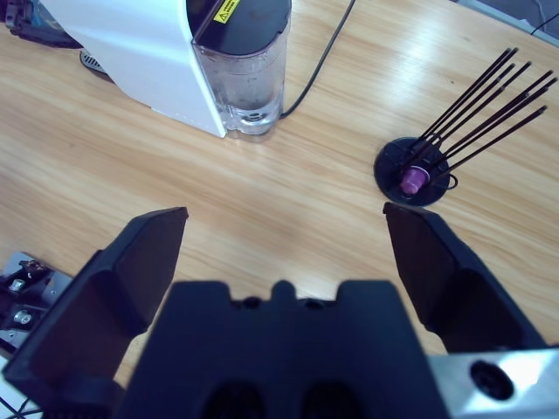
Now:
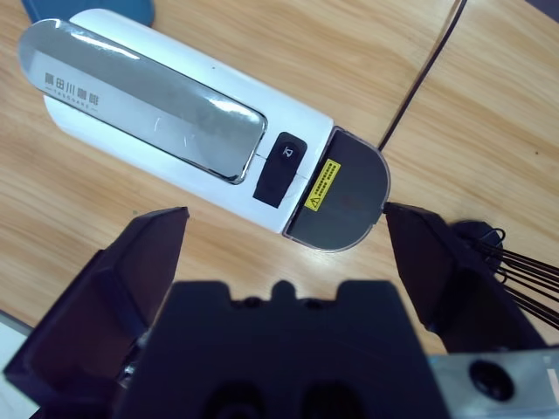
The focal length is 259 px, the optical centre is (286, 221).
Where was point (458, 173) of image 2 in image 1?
[385, 99]
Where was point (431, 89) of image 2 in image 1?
[347, 39]
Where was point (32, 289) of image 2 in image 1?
out of view
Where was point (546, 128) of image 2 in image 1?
[454, 64]
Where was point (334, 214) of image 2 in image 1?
[238, 24]
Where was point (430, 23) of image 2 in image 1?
out of view
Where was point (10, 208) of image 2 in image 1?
out of view
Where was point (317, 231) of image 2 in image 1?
[222, 38]
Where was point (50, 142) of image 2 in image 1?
[12, 90]
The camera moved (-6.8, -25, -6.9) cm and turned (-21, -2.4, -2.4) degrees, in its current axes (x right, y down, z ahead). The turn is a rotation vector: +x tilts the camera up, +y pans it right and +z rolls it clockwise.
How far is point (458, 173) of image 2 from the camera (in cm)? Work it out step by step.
Match in image 1: (385, 99)
Lens distortion: small
Without the rotation = (385, 99) rotated by (21, 2.4, 2.4) degrees = (440, -47)
Parallax in y = -47 - 173 = -220 px
Pixels from centre = -47 - 221 = -268 px
Depth = (focal length * move down - pixels from centre * move ahead) / parallax = (259 * (-25) - (-268) * (-6.9)) / (-220) = (-6475 - 1849.2) / (-220) = -8324.2 / (-220) = 37.8 cm
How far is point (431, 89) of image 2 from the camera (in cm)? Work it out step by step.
Match in image 1: (347, 39)
Lens distortion: small
Without the rotation = (347, 39) rotated by (21, 2.4, 2.4) degrees = (404, -165)
Parallax in y = -165 - 89 = -254 px
Pixels from centre = -165 - 221 = -386 px
Depth = (focal length * move down - pixels from centre * move ahead) / parallax = (259 * (-25) - (-386) * (-6.9)) / (-254) = (-6475 - 2663.4) / (-254) = -9138.4 / (-254) = 36.0 cm
